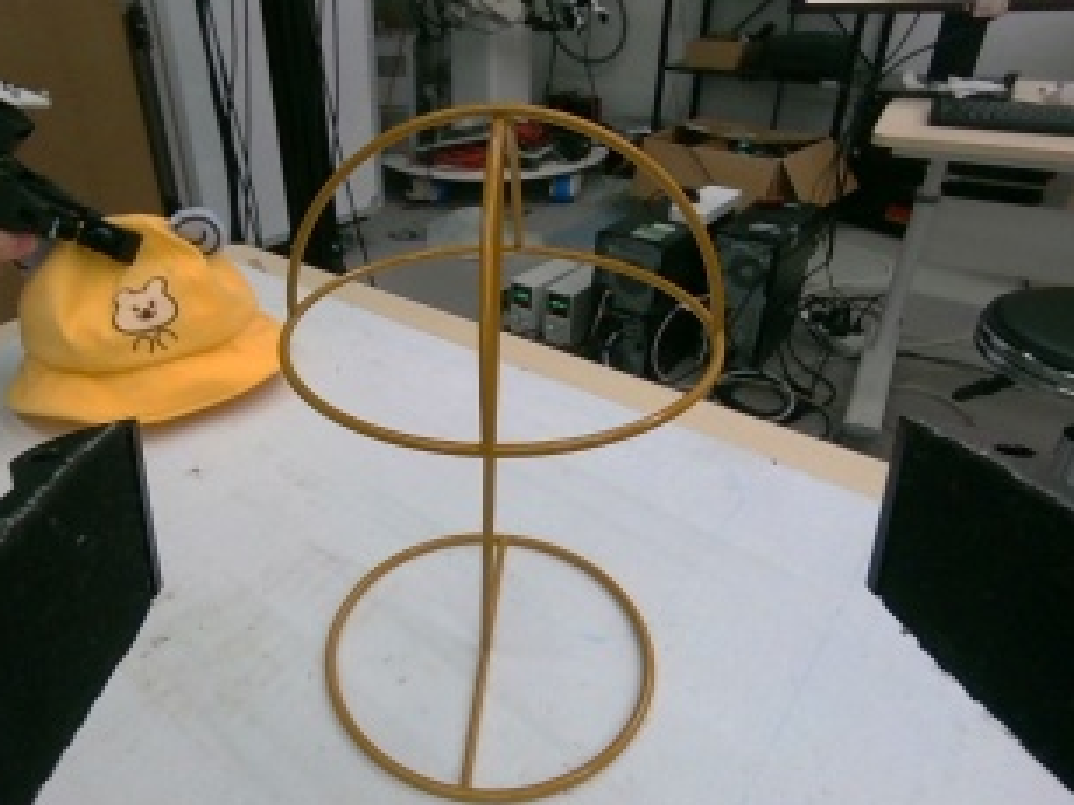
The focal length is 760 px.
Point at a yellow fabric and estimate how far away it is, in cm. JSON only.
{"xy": [148, 334], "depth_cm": 53.2}
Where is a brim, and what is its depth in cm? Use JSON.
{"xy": [159, 393], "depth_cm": 53.5}
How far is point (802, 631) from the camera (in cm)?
37.9
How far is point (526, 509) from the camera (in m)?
0.465
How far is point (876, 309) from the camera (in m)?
1.956
